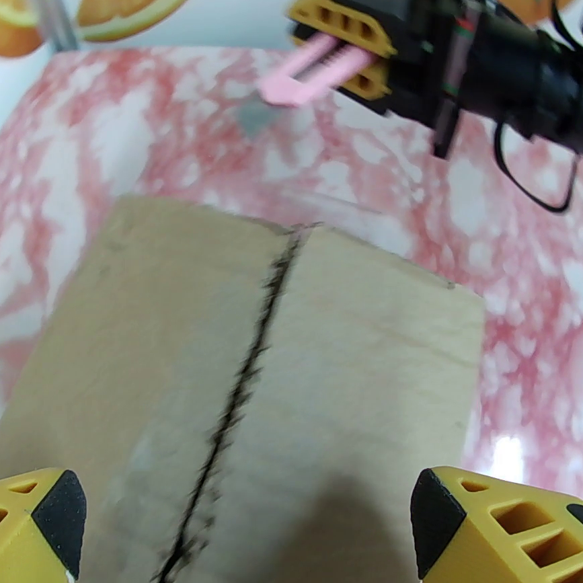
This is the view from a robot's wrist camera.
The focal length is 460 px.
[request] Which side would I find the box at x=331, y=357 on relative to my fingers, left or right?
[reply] right
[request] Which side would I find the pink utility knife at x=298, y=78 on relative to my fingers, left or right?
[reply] right
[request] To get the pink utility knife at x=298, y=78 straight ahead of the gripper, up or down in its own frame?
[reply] up
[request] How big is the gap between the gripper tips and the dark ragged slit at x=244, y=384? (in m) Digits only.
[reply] 0.03
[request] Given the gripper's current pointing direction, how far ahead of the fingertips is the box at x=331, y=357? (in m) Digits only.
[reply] 0.03
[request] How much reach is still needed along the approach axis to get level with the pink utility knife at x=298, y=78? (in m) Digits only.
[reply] 0.14
